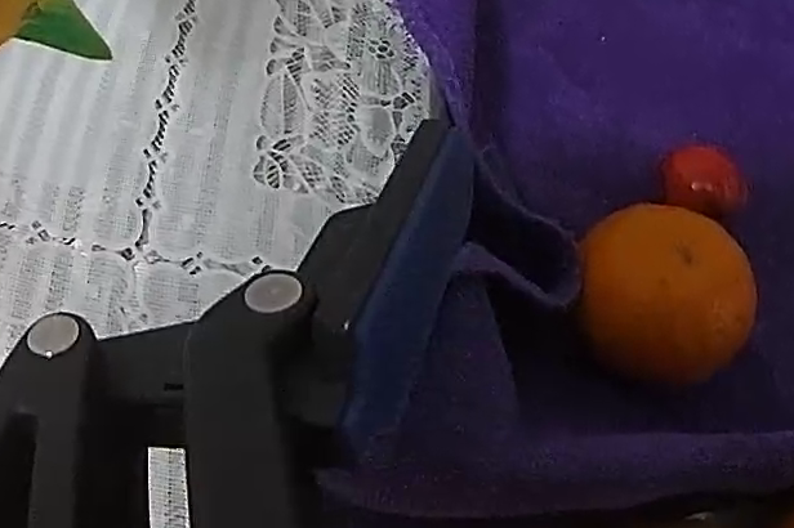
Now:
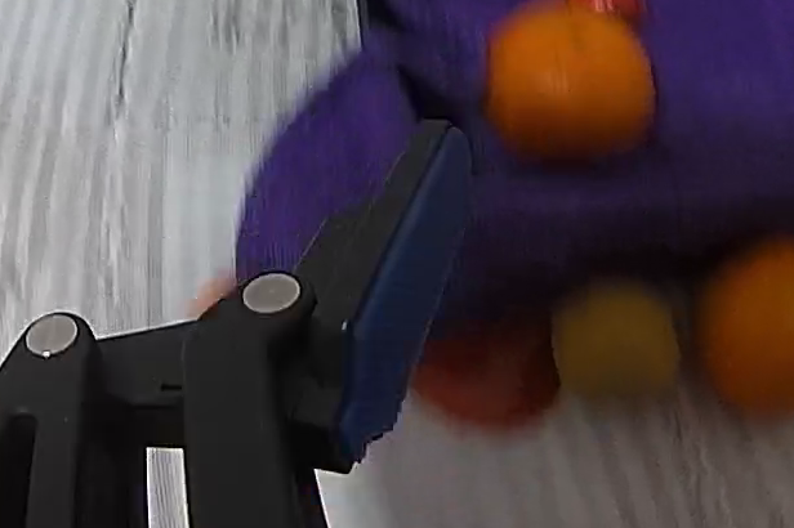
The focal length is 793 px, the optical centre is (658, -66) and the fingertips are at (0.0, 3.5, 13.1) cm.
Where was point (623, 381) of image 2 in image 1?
out of view
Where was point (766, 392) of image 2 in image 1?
out of view
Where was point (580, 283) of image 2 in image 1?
[654, 520]
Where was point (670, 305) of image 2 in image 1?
out of view
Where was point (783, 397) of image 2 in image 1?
out of view
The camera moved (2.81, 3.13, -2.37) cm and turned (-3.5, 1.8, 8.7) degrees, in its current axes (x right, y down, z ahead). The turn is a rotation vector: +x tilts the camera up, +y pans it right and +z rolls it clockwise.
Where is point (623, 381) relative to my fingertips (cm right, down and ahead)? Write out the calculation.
In image 1: out of view, so can't triangulate
Depth by eye ≈ 14.3 cm
Right of the camera ≈ -0.7 cm
Down from the camera ≈ 9.1 cm
Offset = (right, down, depth) − fingertips = (-0.7, 9.1, 14.3) − (0.0, 3.5, 13.1) = (-0.7, 5.6, 1.2) cm
Between the fingers? no
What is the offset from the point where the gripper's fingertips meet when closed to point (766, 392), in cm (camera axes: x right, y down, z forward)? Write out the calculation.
In image 1: out of view, so can't triangulate
Depth by eye ≈ 14.6 cm
Right of the camera ≈ 2.3 cm
Down from the camera ≈ 9.6 cm
Offset = (right, down, depth) − fingertips = (2.3, 9.6, 14.6) − (0.0, 3.5, 13.1) = (2.3, 6.1, 1.5) cm
Between the fingers? no
